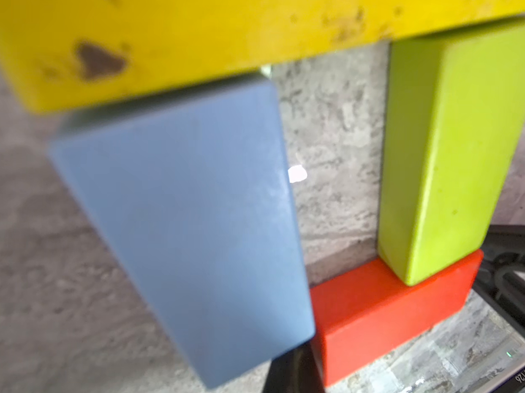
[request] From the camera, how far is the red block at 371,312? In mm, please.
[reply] 79 mm
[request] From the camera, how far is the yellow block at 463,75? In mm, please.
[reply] 53 mm
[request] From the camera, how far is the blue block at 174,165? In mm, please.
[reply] 38 mm
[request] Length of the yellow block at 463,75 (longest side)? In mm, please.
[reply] 60 mm
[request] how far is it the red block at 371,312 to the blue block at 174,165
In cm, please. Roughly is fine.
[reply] 7 cm
